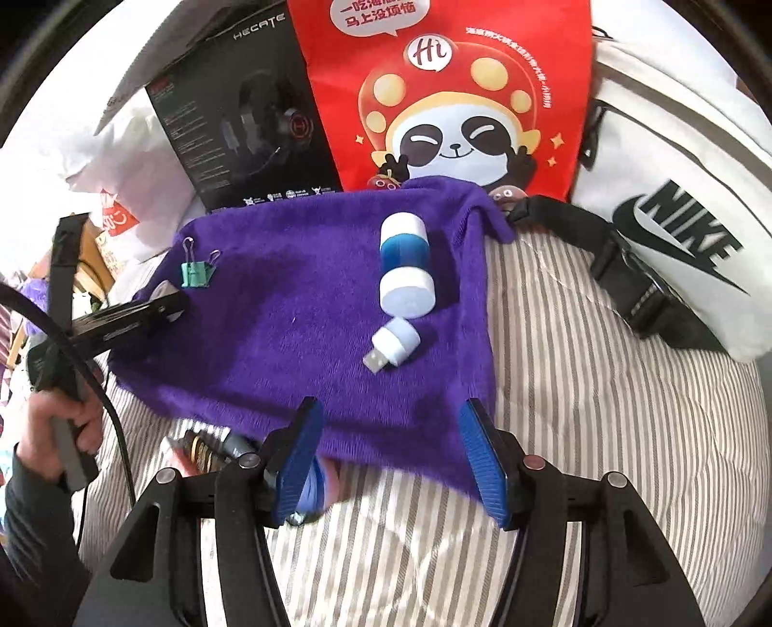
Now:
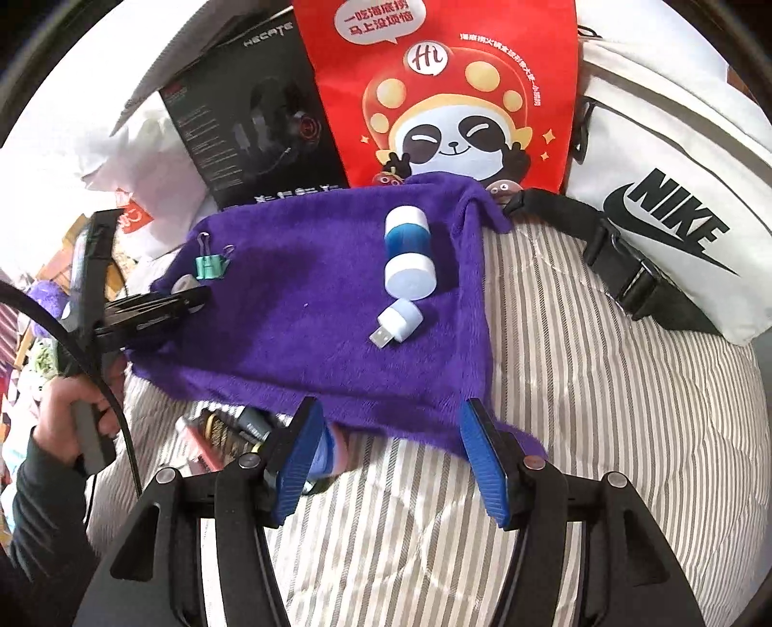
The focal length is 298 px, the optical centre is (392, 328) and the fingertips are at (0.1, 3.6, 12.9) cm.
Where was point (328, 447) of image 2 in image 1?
[317, 481]
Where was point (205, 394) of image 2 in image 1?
[188, 416]
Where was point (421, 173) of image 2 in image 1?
[420, 177]
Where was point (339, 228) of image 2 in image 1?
[331, 235]
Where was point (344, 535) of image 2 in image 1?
[337, 566]
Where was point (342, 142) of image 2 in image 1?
[335, 142]
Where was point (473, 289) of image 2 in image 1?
[474, 304]
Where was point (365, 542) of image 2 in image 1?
[359, 574]
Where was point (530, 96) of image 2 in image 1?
[540, 97]
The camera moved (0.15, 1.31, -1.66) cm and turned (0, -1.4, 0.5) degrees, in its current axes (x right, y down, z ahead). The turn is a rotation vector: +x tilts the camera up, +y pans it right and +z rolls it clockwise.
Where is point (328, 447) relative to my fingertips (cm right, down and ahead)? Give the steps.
Same point in image 1: (317, 481)
Lens distortion: too large to triangulate
Estimated depth ~ 14.5 cm
Right of the camera ~ -3.4 cm
Down from the camera ~ 6.2 cm
Offset = (right, down, depth) - fingertips = (-3.4, 6.2, 14.5) - (0.1, 3.6, 12.9) = (-3.5, 2.6, 1.6) cm
Is that point where the fingertips would close? no
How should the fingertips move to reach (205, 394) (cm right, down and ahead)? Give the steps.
Same point in image 1: (188, 416)
Lens distortion: too large to triangulate
Estimated depth ~ 19.3 cm
Right of the camera ~ -14.5 cm
Down from the camera ~ 5.2 cm
Offset = (right, down, depth) - fingertips = (-14.5, 5.2, 19.3) - (0.1, 3.6, 12.9) = (-14.6, 1.6, 6.4) cm
Is that point where the fingertips would close? no
